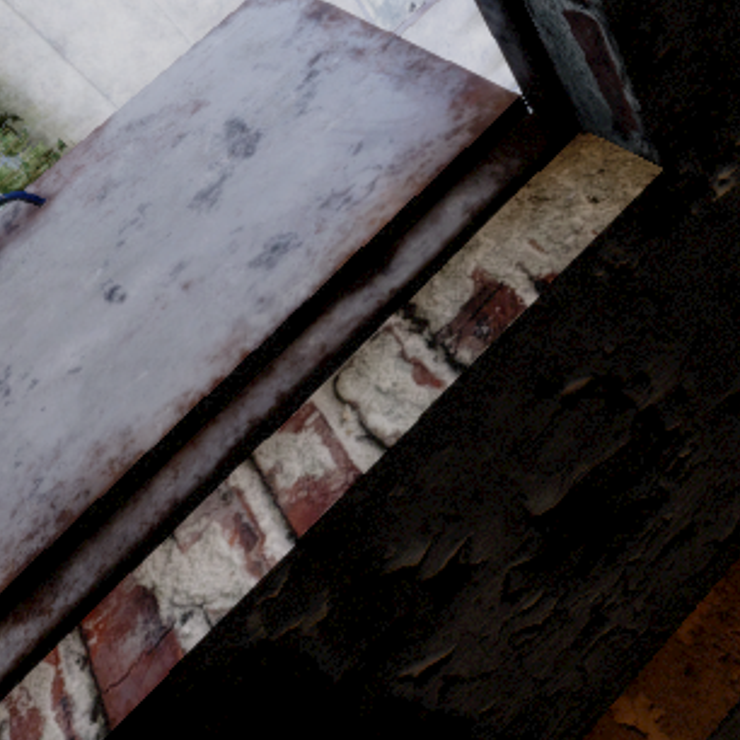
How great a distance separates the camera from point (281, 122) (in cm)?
173

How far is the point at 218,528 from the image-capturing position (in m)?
1.35

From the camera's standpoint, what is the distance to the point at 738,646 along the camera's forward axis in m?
2.29

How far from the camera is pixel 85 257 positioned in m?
1.86

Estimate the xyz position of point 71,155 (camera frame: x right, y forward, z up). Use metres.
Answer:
(-0.81, 2.18, 0.60)

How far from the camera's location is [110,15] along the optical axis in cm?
977

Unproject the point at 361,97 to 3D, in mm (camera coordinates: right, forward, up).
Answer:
(-17, 1623, 595)

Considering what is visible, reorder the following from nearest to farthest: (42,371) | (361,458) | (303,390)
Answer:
1. (361,458)
2. (303,390)
3. (42,371)

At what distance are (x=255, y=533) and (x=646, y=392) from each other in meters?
0.81

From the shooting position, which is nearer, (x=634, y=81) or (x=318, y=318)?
(x=634, y=81)

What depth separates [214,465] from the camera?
4.51ft

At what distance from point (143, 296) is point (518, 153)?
823 millimetres

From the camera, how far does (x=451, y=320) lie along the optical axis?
129 centimetres

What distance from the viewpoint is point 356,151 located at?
154cm

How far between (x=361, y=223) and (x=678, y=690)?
1750 millimetres

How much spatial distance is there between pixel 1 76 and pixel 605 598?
33.2 feet

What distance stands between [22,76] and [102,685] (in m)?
10.2

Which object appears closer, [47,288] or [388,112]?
[388,112]

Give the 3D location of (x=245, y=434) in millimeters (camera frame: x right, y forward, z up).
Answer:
(-199, 1373, -94)

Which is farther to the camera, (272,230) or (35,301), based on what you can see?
(35,301)

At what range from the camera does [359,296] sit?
54.7 inches

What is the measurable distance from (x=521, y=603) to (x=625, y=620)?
54 centimetres

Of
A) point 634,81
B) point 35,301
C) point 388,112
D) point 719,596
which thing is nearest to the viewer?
point 634,81
